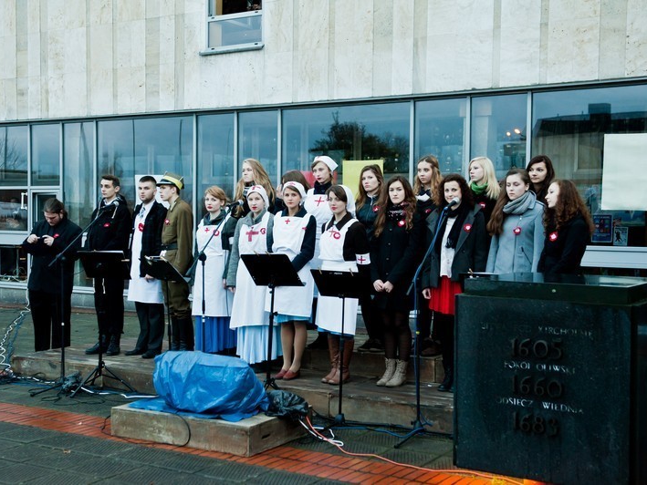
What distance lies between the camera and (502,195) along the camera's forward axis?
7.06 m

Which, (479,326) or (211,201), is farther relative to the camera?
(211,201)

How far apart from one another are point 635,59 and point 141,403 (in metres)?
7.74

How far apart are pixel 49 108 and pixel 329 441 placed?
12.0m

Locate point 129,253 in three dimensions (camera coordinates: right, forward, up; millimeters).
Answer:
(-2346, 9400, -138)

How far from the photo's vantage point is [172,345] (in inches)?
363

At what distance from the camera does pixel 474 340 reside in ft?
14.6

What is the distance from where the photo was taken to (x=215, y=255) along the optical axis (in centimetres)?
870

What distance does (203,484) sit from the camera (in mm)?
5351

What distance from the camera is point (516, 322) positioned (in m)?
4.28

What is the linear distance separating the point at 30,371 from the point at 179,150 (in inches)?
257

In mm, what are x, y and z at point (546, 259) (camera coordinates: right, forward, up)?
(1941, 6773, -147)

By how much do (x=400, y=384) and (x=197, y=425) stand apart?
2.01 m

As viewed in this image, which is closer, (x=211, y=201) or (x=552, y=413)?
(x=552, y=413)

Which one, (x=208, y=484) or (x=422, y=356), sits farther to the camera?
(x=422, y=356)

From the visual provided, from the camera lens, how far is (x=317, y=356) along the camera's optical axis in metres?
8.40

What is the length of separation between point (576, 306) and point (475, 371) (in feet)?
2.30

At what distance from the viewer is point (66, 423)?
704cm

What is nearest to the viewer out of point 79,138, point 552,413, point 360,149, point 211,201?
point 552,413

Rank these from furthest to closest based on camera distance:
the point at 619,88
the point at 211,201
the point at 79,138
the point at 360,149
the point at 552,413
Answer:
the point at 79,138
the point at 360,149
the point at 619,88
the point at 211,201
the point at 552,413

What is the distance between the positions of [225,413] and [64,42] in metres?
11.6

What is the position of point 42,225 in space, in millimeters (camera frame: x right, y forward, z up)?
(-3477, 9639, 209)

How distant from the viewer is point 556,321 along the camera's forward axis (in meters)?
4.16
